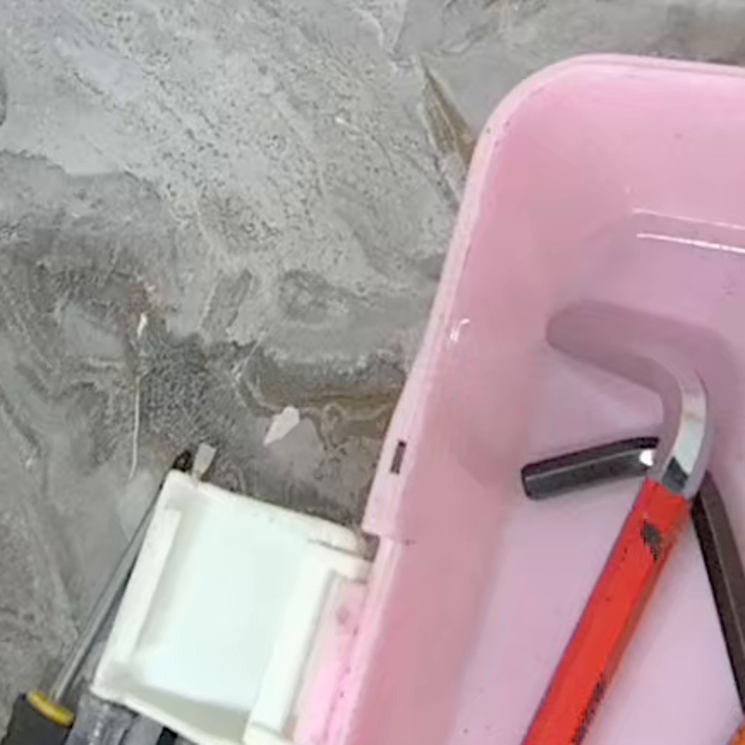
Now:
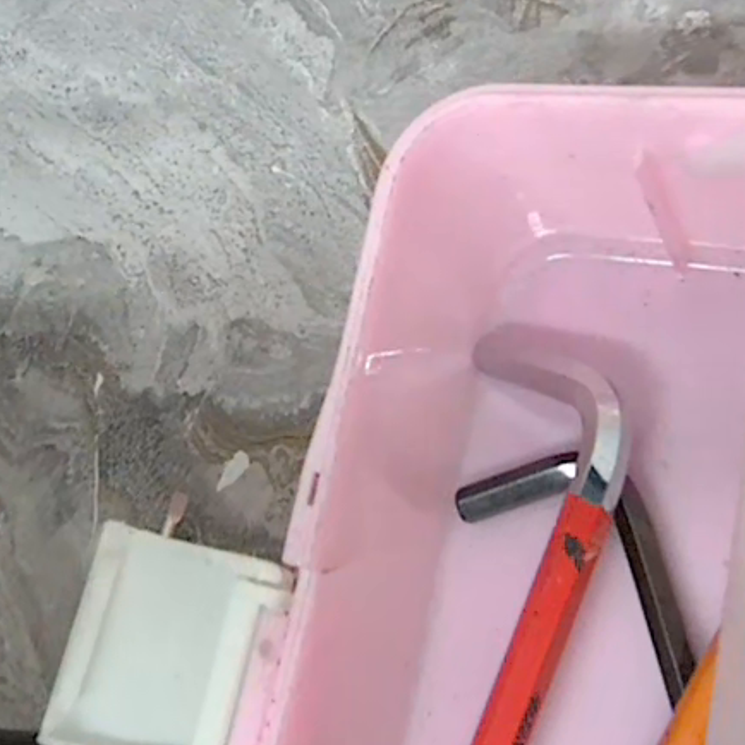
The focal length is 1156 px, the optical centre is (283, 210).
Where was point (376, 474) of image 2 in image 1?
[453, 445]
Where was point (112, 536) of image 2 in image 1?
[176, 487]
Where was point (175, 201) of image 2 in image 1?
[231, 144]
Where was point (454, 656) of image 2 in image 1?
[510, 633]
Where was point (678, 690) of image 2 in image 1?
out of view
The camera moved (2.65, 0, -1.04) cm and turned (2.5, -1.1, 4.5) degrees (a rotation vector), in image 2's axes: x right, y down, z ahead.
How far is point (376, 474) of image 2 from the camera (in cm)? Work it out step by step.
Match in image 1: (453, 445)
Lens distortion: small, but non-square pixels can throw off triangulation
Depth by eye ~ 26.6 cm
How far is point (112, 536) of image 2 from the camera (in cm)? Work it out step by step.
Match in image 1: (176, 487)
Lens distortion: small, but non-square pixels can throw off triangulation
Depth by eye ~ 27.4 cm
